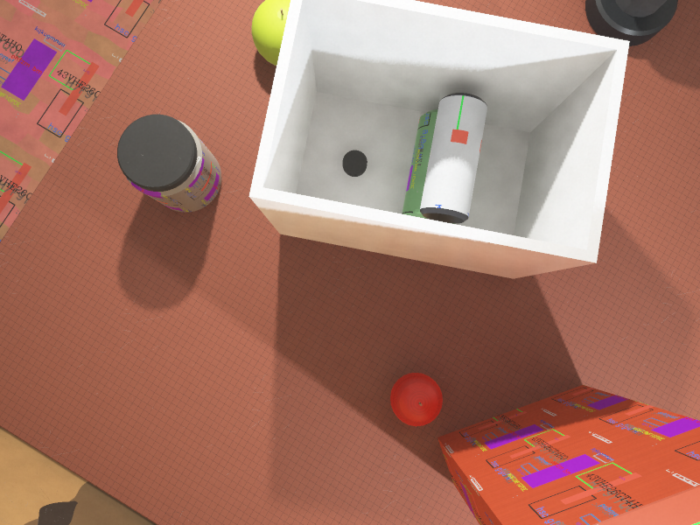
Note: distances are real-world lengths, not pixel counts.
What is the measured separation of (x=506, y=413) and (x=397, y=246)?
0.256 meters

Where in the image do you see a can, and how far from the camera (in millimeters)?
[453,158], 557 millimeters

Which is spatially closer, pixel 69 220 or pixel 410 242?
pixel 410 242

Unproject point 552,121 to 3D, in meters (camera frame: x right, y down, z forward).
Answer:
(0.231, -0.161, 0.602)

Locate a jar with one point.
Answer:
(169,163)

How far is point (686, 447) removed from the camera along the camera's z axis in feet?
1.319

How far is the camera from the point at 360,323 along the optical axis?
65.9 cm

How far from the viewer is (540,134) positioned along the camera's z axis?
63.8 cm

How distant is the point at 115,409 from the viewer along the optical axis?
64.6 centimetres

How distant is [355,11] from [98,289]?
1.472 feet

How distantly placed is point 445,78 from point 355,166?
151mm

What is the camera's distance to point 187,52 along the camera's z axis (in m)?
0.689

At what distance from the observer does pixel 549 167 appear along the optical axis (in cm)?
58.1

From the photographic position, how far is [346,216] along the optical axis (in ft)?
1.495

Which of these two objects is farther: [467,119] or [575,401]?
[575,401]

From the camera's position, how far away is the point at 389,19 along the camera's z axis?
48.7 cm

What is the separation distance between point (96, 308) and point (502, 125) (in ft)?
1.840

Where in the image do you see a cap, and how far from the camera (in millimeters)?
(354, 163), 661 millimeters

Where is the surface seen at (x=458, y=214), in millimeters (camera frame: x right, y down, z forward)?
(114, -50, 556)

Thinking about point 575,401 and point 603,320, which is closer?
point 575,401
